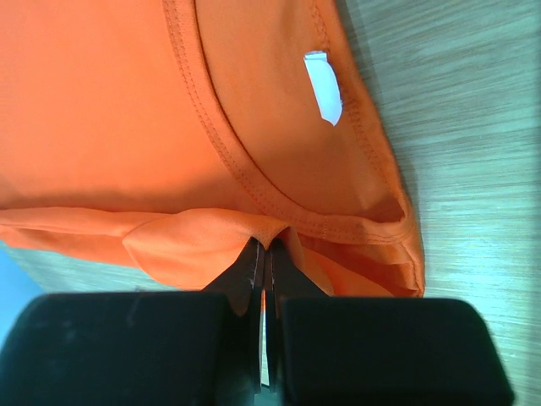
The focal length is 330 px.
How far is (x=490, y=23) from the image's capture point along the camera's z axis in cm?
10.2

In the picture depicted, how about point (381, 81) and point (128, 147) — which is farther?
point (128, 147)

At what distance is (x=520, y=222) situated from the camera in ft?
0.443

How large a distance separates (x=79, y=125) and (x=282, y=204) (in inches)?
6.77

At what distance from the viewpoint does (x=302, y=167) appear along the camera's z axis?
17.1cm

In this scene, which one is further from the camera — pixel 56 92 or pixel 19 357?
pixel 56 92

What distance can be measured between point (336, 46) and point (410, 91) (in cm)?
3.3

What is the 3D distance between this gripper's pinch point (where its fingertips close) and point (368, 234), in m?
0.056

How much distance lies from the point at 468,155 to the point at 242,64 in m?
0.104

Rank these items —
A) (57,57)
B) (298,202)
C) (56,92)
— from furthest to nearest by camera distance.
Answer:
(56,92) > (57,57) > (298,202)

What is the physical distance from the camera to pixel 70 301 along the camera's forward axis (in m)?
0.034

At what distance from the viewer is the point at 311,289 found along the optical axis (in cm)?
8.5

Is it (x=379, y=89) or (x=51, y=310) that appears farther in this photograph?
(x=379, y=89)

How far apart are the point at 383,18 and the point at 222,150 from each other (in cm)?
10.5

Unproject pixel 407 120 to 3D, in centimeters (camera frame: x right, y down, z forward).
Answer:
(5.4, -3.3, 13.2)

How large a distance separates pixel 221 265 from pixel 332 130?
0.116 m

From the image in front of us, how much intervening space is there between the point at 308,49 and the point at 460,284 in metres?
0.138

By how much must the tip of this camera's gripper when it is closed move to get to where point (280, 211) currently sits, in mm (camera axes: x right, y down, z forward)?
(8, -13, 42)

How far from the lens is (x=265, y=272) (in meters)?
0.102

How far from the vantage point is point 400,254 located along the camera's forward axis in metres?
0.168

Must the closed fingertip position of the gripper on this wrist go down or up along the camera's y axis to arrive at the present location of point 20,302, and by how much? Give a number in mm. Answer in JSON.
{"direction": "down", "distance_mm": 205}

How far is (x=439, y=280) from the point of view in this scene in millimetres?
174

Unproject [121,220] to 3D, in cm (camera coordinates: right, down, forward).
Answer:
(-12.3, 1.5, 27.0)

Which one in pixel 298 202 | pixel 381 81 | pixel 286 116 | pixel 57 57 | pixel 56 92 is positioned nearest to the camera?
pixel 381 81

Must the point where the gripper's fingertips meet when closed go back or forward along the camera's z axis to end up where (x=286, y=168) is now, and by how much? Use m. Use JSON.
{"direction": "forward", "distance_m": 0.027}

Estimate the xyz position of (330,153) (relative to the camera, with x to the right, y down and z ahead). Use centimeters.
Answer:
(2.8, -2.3, 15.7)

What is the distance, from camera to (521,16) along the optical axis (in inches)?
3.85
